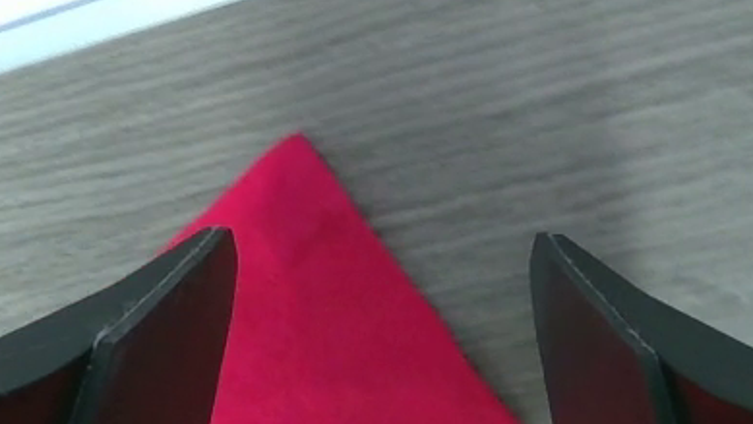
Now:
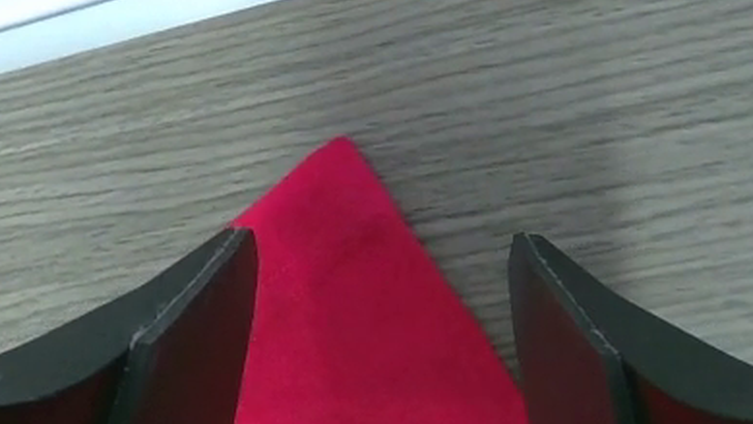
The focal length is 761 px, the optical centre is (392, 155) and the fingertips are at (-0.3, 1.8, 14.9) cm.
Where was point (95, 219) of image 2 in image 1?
[59, 226]
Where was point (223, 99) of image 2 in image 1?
[180, 102]
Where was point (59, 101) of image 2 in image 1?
[18, 111]
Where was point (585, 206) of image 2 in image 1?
[537, 192]
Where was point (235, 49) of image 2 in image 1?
[190, 52]
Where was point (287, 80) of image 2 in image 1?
[241, 81]
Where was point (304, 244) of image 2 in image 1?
[262, 241]
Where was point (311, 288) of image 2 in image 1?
[270, 283]
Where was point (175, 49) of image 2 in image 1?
[131, 55]
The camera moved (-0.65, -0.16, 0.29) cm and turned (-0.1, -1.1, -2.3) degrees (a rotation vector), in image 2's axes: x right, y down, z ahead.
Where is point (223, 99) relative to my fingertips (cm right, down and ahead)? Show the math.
In image 1: (180, 102)
Lens distortion: small
Corrected for the turn = (180, 102) rotated by (0.1, 1.1, 2.3) degrees = (198, 93)
Parallax in x = 198 - 223 = -25 px
Pixels from centre = 198 - 392 = -194 px
Depth = (focal length * move right - pixels from centre * move ahead) / parallax = (761 * (-0.65) - (-194) * 0.29) / (-25) = (-494.65 - (-56.26)) / (-25) = -438.39 / (-25) = 17.5 cm
Right of the camera = (x - centre x) * depth / focal length = (223 - 392) * 17.5 / 761 = -3.9 cm
Down from the camera = (y - centre y) * depth / focal length = (99 - 155) * 17.5 / 761 = -1.3 cm
Offset = (right, down, depth) - fingertips = (-3.9, -1.3, 17.5) - (-0.3, 1.8, 14.9) = (-3.6, -3.1, 2.6) cm
Would the fingertips close on that exact spot? no
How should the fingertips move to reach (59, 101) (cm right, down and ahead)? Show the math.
In image 1: (18, 111)
Lens distortion: small
Corrected for the turn = (18, 111) rotated by (0.1, 1.1, 2.3) degrees = (38, 96)
Parallax in x = 38 - 59 = -21 px
Pixels from centre = 38 - 392 = -354 px
Depth = (focal length * move right - pixels from centre * move ahead) / parallax = (761 * (-0.65) - (-354) * 0.29) / (-21) = (-494.65 - (-102.66)) / (-21) = -391.99 / (-21) = 18.7 cm
Right of the camera = (x - centre x) * depth / focal length = (59 - 392) * 18.7 / 761 = -8.2 cm
Down from the camera = (y - centre y) * depth / focal length = (101 - 155) * 18.7 / 761 = -1.3 cm
Offset = (right, down, depth) - fingertips = (-8.2, -1.3, 18.7) - (-0.3, 1.8, 14.9) = (-7.9, -3.1, 3.8) cm
Would the fingertips close on that exact spot? no
